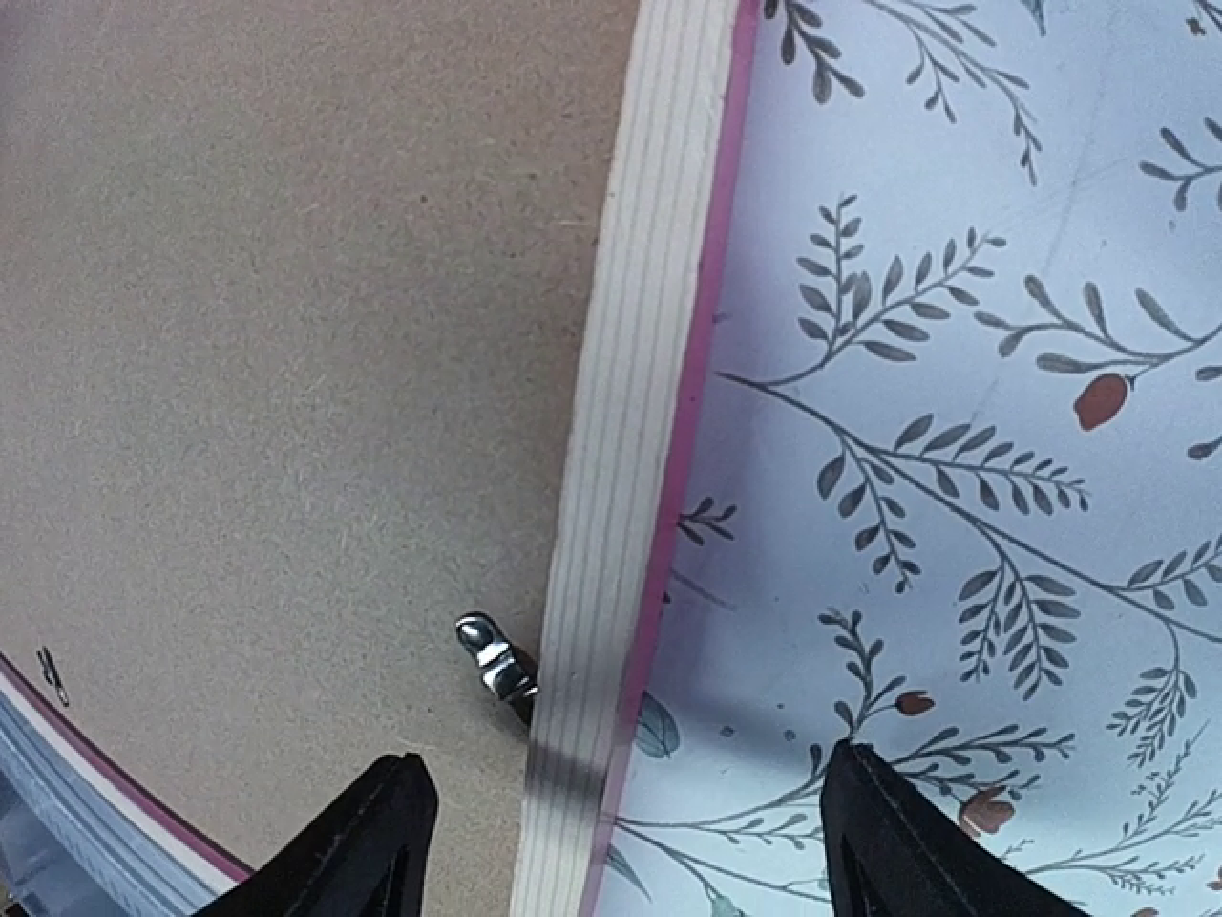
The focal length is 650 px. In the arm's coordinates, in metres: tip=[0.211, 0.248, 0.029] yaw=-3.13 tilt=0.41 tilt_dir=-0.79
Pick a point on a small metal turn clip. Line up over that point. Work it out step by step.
Small metal turn clip: at (506, 669)
Going straight down, the gripper lands at: (657, 718)
Gap right in the picture ≈ -0.029 m
Gap up in the picture ≈ 0.008 m
Picture right, in the arm's axes = (cos(yaw), sin(yaw)) = (cos(-3.13), sin(-3.13)) = (-1.000, -0.012)
Picture up, in the arm's axes = (-sin(yaw), cos(yaw)) = (0.012, -1.000)
Move = gap right × picture right + gap up × picture up = -0.029 × (-1.000, -0.012) + 0.008 × (0.012, -1.000) = (0.029, -0.008) m
New position = tip + move = (0.211, 0.248) + (0.029, -0.008) = (0.240, 0.240) m
Length of the move = √(0.029² + (-0.008)²) = 0.030 m
Lined up before the move (within 0.02 m)? 0.030 ≥ 0.02, so no
